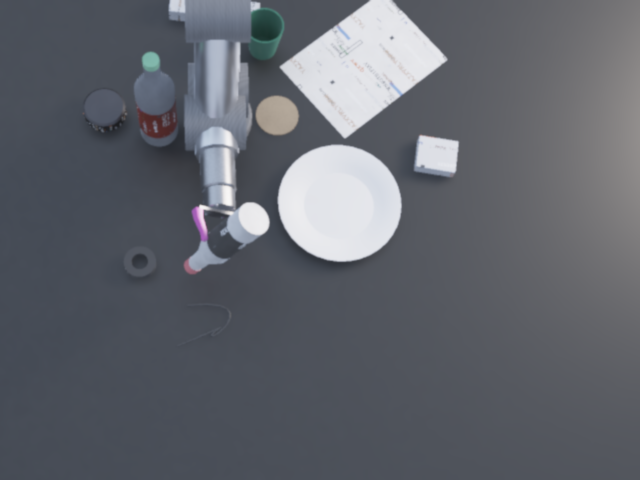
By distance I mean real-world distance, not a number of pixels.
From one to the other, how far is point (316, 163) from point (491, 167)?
369 millimetres

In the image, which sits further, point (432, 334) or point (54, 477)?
point (432, 334)

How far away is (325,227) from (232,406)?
1.327 feet

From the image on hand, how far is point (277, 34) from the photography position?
2.217m

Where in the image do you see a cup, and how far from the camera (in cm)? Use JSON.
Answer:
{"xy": [265, 33], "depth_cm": 224.9}

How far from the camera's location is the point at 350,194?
7.099 feet

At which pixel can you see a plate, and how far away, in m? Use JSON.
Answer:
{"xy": [339, 203], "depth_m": 2.155}

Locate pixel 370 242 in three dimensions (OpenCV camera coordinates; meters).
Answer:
(0.101, 0.005, 2.123)

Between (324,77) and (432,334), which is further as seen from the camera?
(324,77)

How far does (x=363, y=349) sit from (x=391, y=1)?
2.563ft

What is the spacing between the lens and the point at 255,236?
1831mm

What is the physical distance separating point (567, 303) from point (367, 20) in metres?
0.741

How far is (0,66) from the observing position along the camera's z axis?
2.186 m

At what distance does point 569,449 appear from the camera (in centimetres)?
204.4

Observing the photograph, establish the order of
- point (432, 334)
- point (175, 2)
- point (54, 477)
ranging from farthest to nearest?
point (175, 2) > point (432, 334) > point (54, 477)

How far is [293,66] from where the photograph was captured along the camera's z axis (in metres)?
2.248

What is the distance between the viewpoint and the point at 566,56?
231.8cm

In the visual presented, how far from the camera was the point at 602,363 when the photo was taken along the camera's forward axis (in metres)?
2.104

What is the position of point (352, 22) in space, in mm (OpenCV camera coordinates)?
(70, -471, 2295)
